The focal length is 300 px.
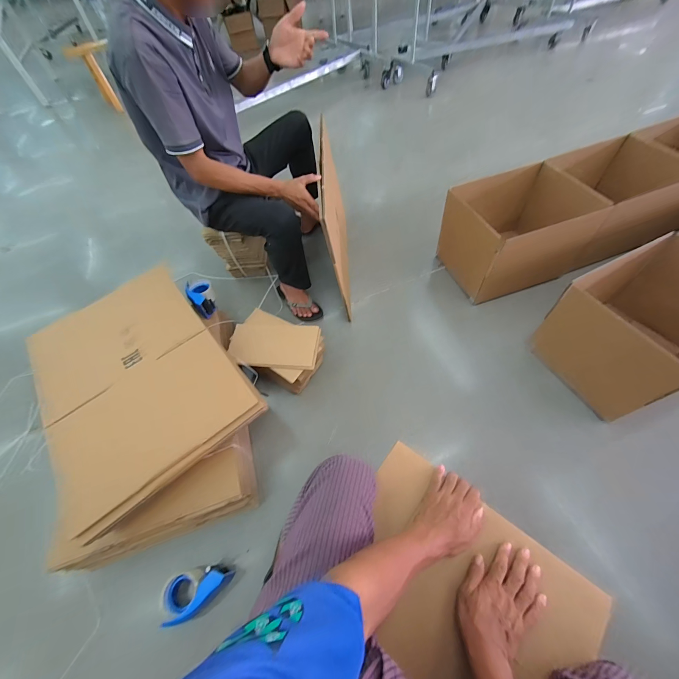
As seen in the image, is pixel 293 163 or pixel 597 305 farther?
pixel 293 163

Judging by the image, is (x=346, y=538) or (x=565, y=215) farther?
(x=565, y=215)

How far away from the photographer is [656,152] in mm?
994

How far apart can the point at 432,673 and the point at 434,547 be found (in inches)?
6.25

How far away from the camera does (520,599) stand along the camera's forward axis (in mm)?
457

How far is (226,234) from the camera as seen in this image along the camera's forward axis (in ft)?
3.638

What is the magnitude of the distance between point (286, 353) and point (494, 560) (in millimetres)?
711

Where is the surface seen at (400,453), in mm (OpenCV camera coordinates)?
(123, 231, 606)

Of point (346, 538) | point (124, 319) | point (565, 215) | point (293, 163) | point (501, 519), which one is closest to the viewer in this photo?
point (346, 538)

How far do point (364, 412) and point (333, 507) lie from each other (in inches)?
20.77

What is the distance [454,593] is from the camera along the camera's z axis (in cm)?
48.7

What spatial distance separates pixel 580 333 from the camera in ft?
2.696

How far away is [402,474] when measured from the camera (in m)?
0.585

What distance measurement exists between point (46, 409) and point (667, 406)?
1.843 meters

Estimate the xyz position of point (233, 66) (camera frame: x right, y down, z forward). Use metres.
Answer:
(-0.322, -0.832, 0.906)

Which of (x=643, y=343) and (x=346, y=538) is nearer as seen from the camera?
(x=346, y=538)

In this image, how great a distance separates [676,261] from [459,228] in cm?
60.7

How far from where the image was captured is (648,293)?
969 mm

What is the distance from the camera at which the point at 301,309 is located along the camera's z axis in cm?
115.7

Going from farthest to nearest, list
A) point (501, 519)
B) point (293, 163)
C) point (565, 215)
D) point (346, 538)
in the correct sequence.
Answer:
point (293, 163), point (565, 215), point (501, 519), point (346, 538)

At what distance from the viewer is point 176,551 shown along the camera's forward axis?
78.8cm

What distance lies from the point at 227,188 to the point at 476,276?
2.854ft

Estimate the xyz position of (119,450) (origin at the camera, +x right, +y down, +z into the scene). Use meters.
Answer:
(-0.547, 0.276, 0.747)
